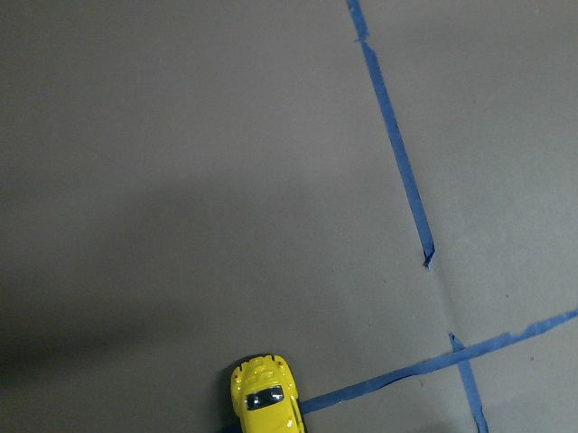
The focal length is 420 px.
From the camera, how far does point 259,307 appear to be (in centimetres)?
32.3

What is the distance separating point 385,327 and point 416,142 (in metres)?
0.15

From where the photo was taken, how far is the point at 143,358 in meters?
0.31

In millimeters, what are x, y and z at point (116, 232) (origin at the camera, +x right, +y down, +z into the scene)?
(-131, 13, 315)

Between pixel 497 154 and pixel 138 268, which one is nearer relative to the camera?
pixel 138 268

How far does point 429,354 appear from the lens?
0.33 meters

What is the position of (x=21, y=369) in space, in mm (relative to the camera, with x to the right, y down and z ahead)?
(-196, 113, 303)

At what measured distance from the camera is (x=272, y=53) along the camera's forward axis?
33.4 centimetres

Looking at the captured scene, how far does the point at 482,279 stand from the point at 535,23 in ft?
0.74

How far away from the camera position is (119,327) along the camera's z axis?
1.024ft

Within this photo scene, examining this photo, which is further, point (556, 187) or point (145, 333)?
point (556, 187)

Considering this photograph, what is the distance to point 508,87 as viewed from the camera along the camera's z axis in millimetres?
353

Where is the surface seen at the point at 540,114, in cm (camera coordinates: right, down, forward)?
(21.3, -8.6, 35.5)

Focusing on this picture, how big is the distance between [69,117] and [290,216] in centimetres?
18.4

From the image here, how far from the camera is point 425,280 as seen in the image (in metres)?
0.34

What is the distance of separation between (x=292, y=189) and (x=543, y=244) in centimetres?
21.5

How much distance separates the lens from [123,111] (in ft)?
1.05

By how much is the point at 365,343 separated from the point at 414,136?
17.2 centimetres

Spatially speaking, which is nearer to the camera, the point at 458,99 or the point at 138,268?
the point at 138,268

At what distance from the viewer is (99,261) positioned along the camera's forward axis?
0.31 meters

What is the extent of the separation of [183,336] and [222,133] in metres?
0.16
